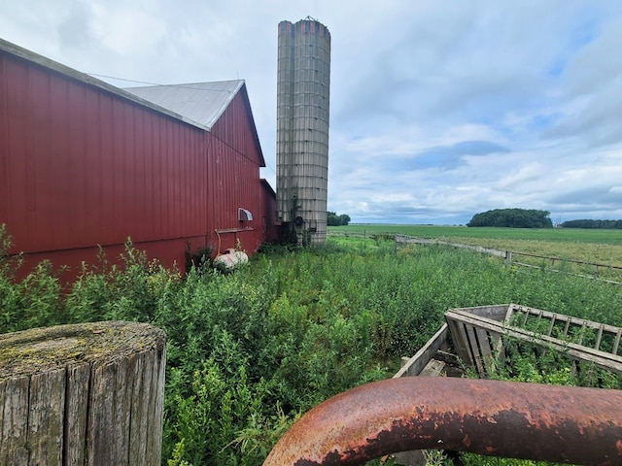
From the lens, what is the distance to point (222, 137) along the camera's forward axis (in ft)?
30.4

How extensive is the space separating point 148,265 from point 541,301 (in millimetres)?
7078

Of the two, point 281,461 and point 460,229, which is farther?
point 460,229

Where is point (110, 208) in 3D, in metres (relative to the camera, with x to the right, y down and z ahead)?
(-3.39, -0.42, 5.28)

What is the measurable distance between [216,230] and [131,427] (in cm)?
842

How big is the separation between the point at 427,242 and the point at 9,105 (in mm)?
14997

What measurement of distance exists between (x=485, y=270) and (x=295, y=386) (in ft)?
23.5

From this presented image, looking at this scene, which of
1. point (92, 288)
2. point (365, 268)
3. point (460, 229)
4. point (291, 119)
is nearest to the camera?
point (92, 288)

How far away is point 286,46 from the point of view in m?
13.0

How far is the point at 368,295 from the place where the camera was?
542 cm

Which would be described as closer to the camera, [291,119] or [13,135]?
[13,135]

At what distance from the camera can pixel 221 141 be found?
919 centimetres

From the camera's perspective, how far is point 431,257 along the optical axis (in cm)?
995

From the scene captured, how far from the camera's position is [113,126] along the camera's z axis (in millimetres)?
5301

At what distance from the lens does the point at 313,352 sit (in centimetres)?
331

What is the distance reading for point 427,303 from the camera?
5051 millimetres

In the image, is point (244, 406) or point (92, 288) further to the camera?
point (92, 288)

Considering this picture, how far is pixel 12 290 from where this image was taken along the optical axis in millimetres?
2699

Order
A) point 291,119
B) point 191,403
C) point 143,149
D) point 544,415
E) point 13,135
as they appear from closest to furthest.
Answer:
point 544,415 → point 191,403 → point 13,135 → point 143,149 → point 291,119

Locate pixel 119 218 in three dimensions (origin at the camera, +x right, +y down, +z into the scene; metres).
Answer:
(-3.35, -0.25, 5.46)

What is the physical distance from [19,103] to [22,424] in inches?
195

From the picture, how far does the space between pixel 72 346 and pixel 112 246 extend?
5318 millimetres

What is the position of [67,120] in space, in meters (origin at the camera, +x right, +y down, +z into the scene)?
(-3.53, -1.63, 4.54)
